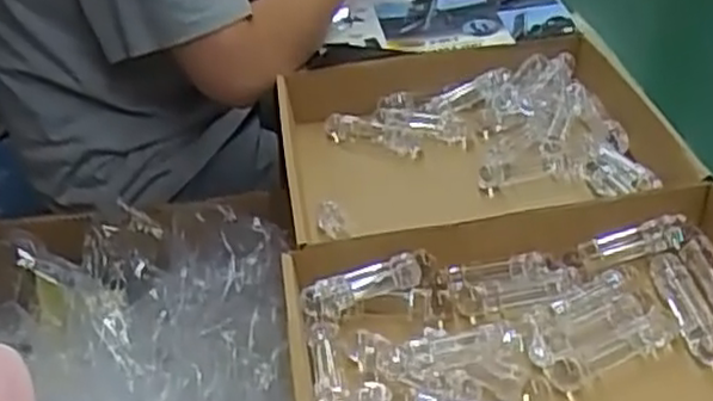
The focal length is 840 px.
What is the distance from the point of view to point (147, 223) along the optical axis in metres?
0.881

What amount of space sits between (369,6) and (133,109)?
0.315m

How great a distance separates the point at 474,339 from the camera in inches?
20.26

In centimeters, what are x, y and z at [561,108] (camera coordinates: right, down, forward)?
(19.0, -8.6, 76.7)

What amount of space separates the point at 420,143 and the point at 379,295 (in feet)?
0.757

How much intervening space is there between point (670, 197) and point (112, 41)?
61.0 cm

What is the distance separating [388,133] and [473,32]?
276mm

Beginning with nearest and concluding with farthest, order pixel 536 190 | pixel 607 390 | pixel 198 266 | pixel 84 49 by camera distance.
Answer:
pixel 607 390
pixel 536 190
pixel 198 266
pixel 84 49

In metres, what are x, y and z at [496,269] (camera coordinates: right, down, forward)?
(0.099, 0.049, 0.591)

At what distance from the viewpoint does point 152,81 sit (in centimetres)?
96.1

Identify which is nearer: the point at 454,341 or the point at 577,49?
the point at 454,341

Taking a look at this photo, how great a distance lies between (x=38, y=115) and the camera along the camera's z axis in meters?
1.021

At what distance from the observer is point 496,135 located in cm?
77.0

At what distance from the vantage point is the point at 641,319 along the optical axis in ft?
1.771

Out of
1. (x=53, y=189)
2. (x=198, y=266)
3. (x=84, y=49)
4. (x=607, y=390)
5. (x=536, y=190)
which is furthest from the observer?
(x=53, y=189)

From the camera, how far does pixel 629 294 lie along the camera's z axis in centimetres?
55.2

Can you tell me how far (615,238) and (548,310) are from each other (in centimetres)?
8.4

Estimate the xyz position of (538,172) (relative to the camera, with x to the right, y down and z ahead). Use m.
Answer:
(0.151, -0.023, 0.692)

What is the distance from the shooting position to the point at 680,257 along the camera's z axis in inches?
23.15

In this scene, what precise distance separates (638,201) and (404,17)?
1.616 feet

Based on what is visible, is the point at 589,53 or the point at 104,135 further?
the point at 104,135

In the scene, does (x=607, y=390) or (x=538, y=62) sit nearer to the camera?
(x=607, y=390)

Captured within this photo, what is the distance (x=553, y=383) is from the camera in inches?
20.26
